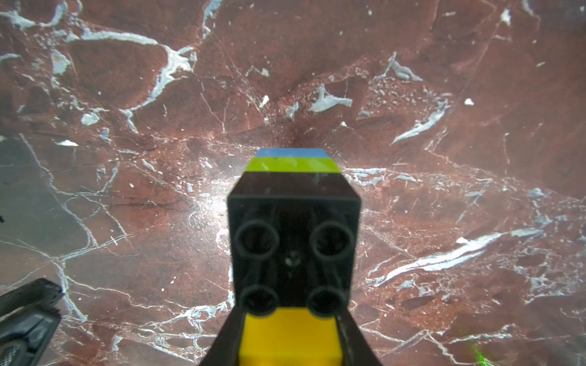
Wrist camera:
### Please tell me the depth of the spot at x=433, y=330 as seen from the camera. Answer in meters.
That's 0.205 m.

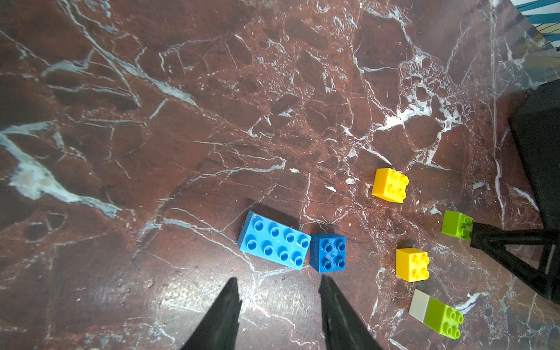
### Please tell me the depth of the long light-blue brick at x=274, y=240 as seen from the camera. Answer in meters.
That's 0.179 m.

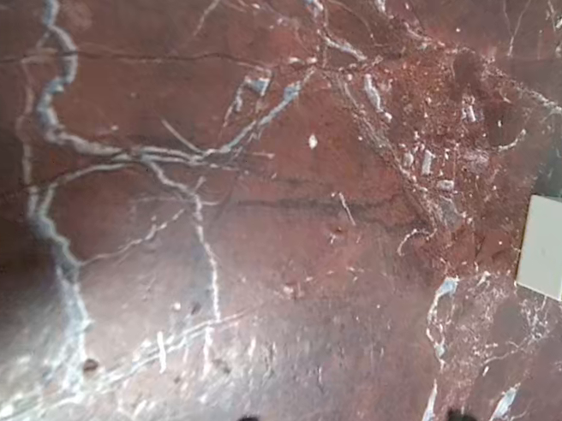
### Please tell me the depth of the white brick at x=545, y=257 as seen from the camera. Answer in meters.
That's 0.201 m.

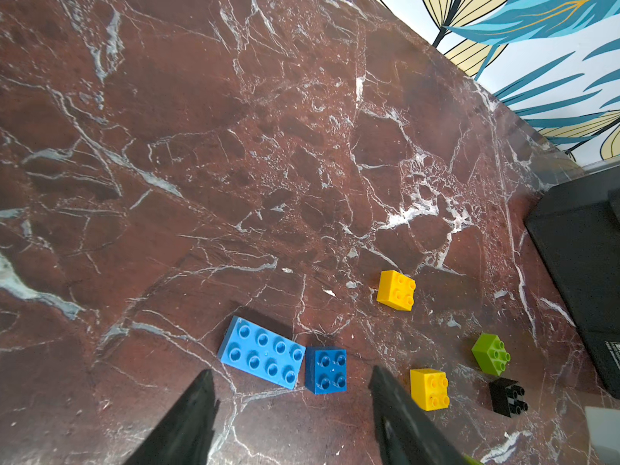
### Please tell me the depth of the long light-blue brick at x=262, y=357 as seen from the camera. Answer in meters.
That's 0.199 m.

